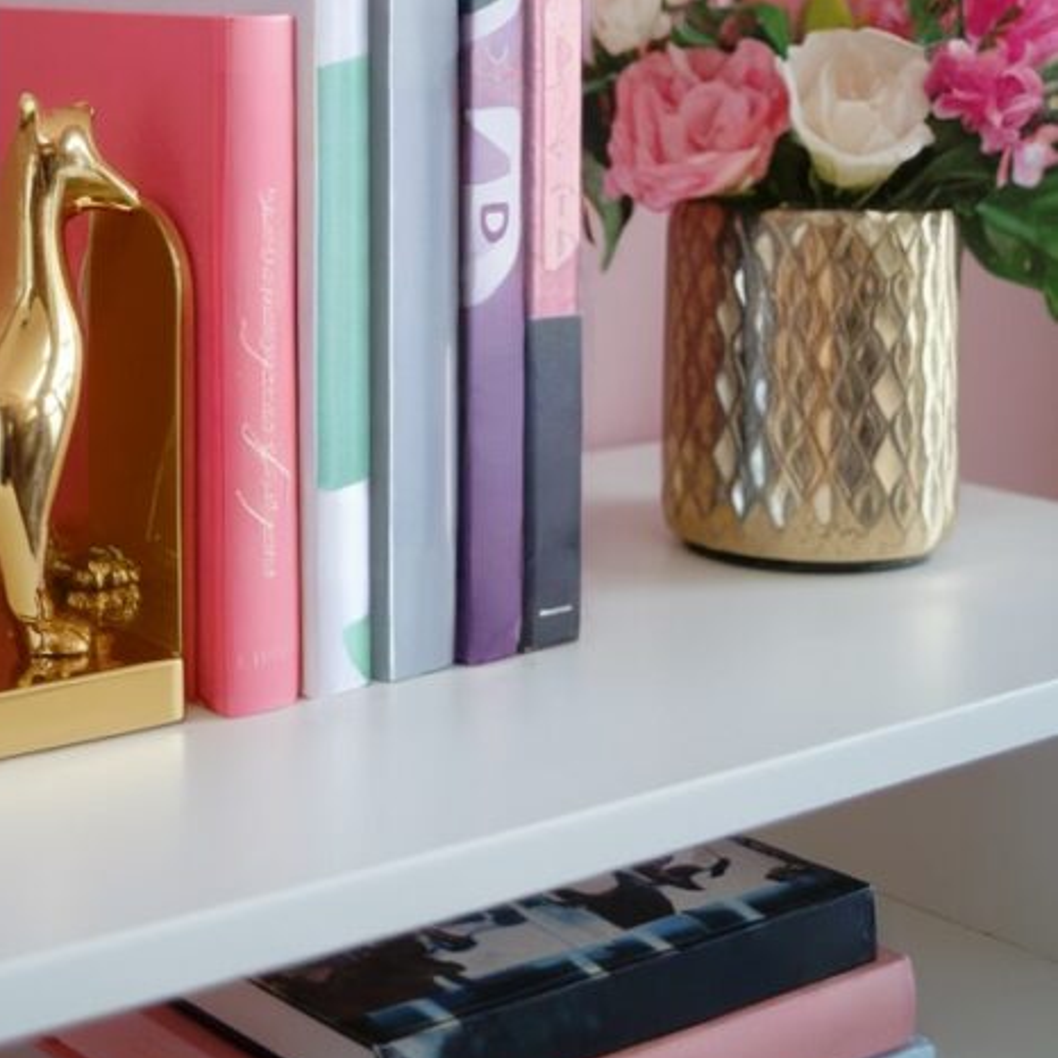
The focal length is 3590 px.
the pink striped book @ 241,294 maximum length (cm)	22
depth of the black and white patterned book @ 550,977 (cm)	114
